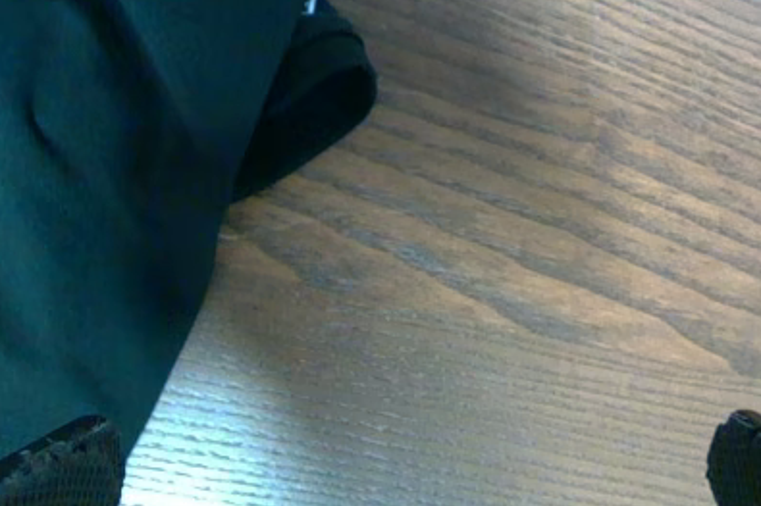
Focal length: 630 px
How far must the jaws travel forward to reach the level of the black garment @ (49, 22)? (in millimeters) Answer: 93 mm or so.
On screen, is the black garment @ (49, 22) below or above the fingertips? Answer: The black garment @ (49, 22) appears above the fingertips in the 2D image.
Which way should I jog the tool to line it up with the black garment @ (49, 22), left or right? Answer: The black garment @ (49, 22)? left.
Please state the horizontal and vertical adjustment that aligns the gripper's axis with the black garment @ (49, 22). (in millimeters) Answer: Shift 93 mm to the left and 50 mm up.
